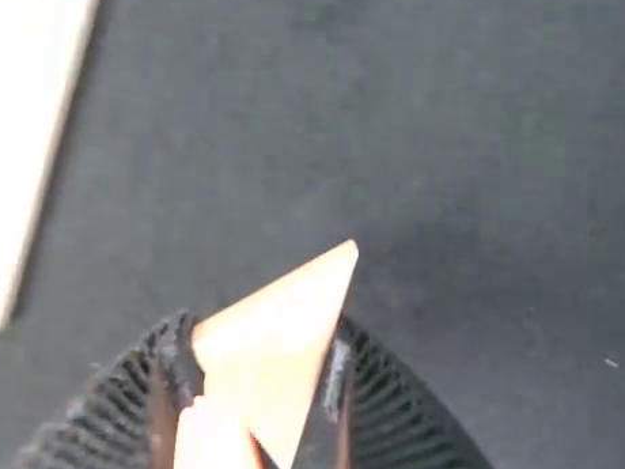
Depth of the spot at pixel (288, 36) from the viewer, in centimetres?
16.0
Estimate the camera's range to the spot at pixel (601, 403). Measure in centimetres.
19.2
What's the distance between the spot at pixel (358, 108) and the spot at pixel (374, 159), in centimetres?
1.4
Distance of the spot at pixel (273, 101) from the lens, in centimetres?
16.2
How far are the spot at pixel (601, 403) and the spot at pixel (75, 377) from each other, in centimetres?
15.7
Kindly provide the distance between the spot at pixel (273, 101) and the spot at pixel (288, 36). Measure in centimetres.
1.7
